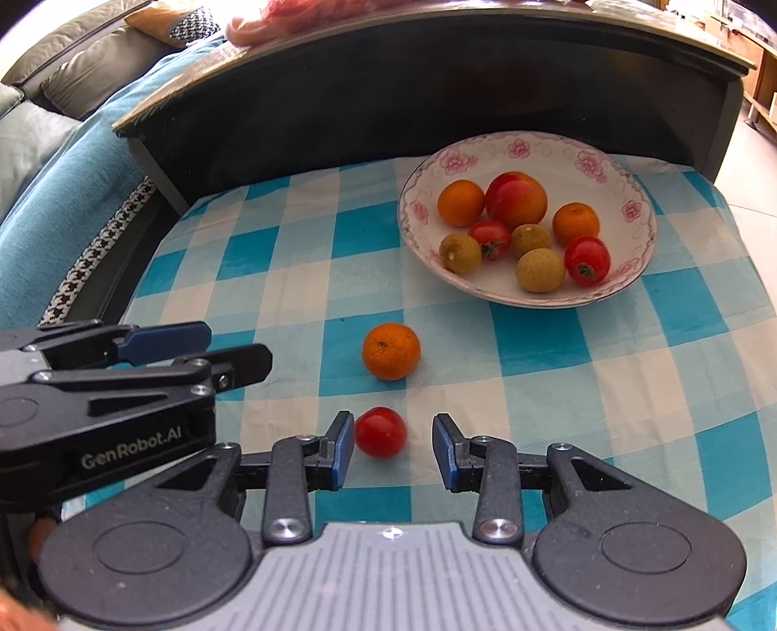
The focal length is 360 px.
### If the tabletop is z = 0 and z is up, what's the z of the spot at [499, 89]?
roughly 6.7 cm

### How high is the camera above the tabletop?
roughly 19.6 cm

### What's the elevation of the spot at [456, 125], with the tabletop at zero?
roughly 3.1 cm

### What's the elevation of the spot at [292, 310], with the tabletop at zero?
roughly 0.0 cm

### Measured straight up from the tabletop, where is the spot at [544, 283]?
roughly 2.3 cm

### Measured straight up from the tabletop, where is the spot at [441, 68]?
roughly 9.1 cm

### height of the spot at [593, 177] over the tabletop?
roughly 1.6 cm

